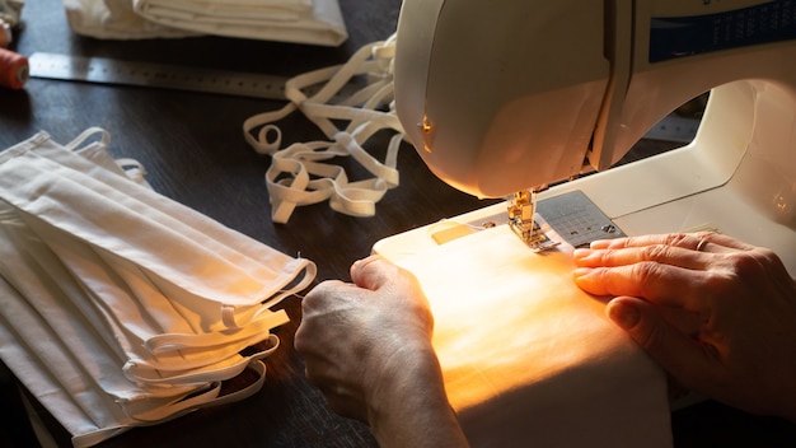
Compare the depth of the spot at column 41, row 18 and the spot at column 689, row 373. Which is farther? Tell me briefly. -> I'd go with the spot at column 41, row 18.
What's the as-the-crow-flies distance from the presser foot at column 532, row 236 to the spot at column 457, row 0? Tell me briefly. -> I get 16.4cm.
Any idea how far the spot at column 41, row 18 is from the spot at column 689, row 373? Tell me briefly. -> Roughly 62.9cm in a straight line.
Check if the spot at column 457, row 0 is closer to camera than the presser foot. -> yes
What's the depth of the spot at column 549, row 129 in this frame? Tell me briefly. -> Its depth is about 71.9cm.
